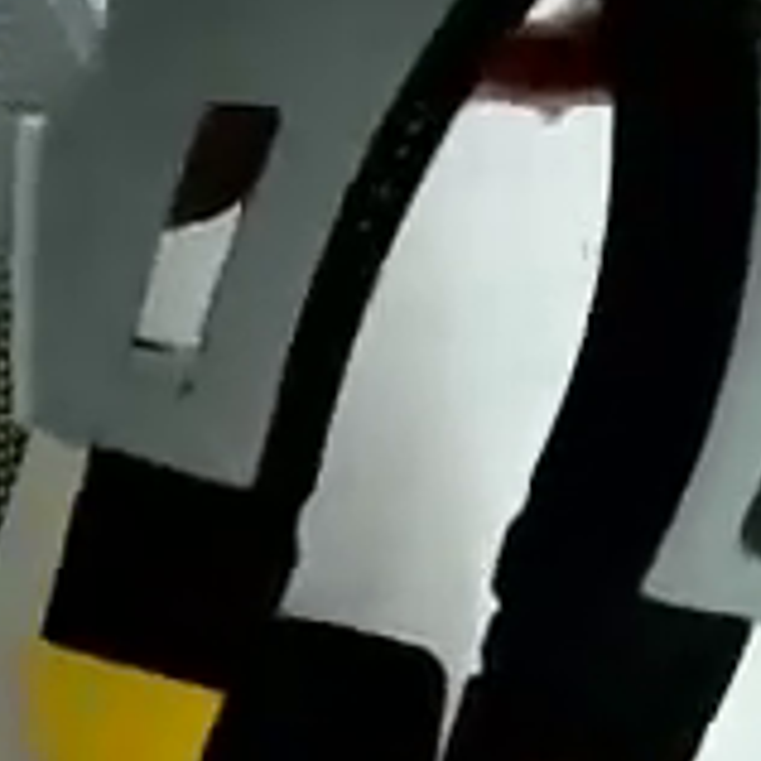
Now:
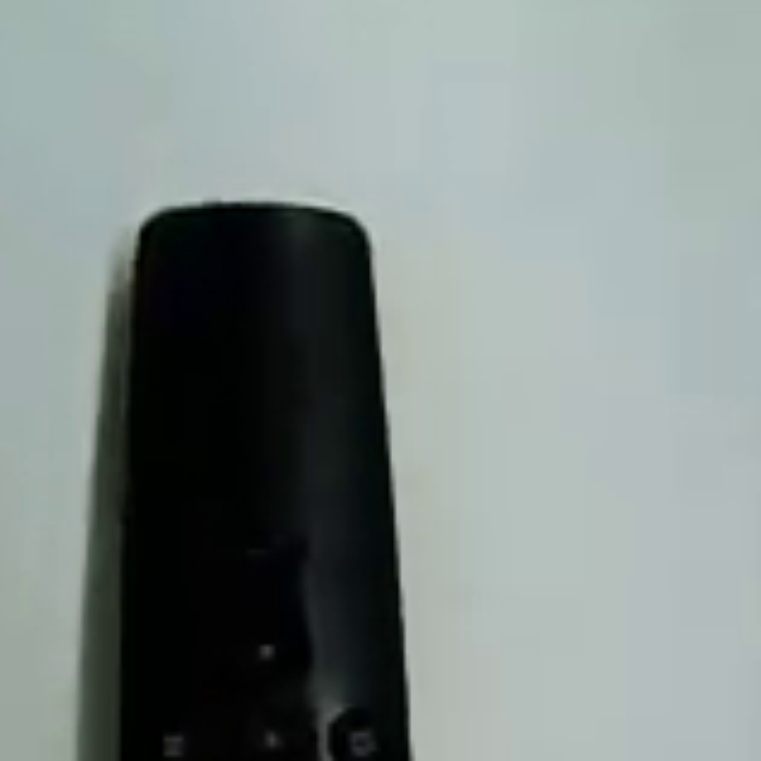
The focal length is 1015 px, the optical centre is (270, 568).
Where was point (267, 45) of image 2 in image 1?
out of view
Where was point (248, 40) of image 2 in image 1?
out of view
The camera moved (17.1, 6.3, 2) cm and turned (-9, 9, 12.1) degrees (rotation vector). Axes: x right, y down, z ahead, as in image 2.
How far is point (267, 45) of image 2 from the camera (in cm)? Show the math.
In image 1: out of view, so can't triangulate
Depth ≈ 18.1 cm
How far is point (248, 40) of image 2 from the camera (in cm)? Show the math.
In image 1: out of view, so can't triangulate
Depth ≈ 18.1 cm
